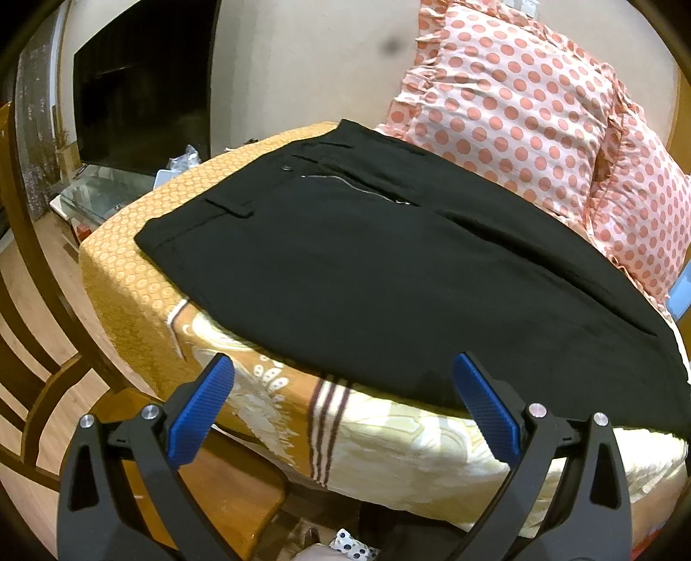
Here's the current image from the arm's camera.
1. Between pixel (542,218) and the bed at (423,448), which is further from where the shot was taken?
Pixel (542,218)
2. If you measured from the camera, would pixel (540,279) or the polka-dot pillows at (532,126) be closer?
Pixel (540,279)
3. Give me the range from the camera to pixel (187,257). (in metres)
0.146 metres
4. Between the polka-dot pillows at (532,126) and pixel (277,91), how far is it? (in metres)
0.607 metres
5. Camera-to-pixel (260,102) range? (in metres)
0.583 metres
